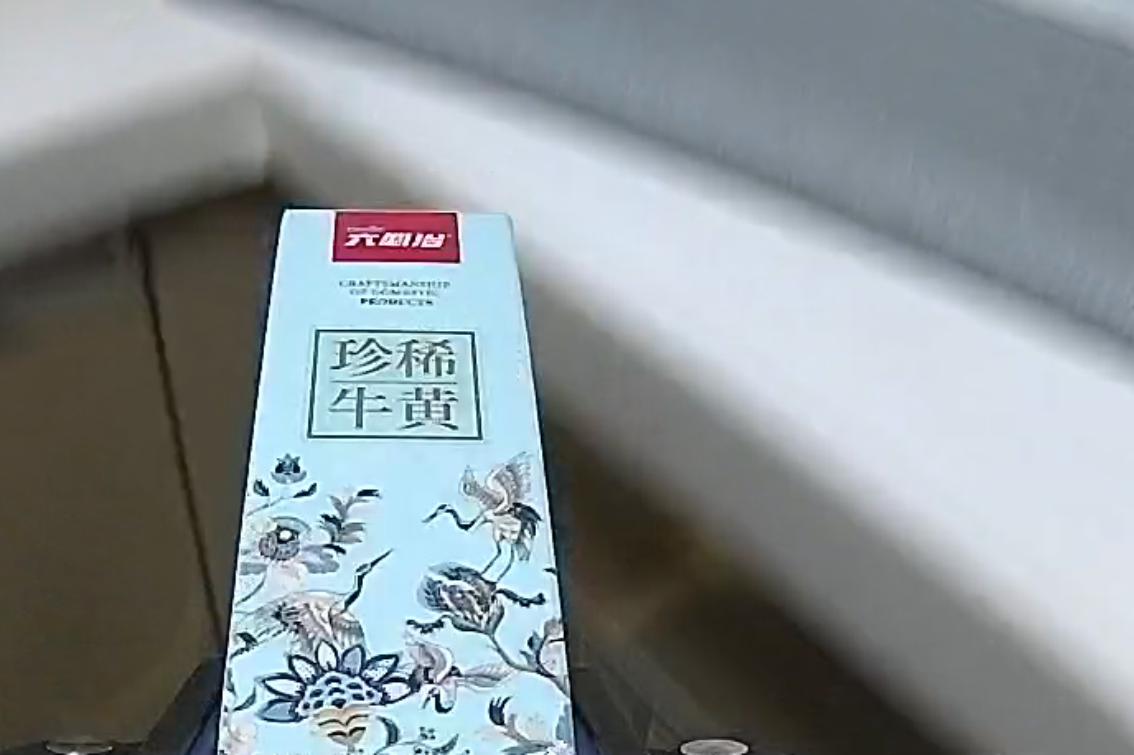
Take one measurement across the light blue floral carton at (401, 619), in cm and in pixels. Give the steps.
Physical size ≈ 3.3 cm
Edge pixels: (229, 619), (562, 619)
Apparent size = 562 − 229 = 333 px
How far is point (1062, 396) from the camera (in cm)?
25.0
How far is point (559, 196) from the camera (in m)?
0.327
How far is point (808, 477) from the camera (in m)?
0.247
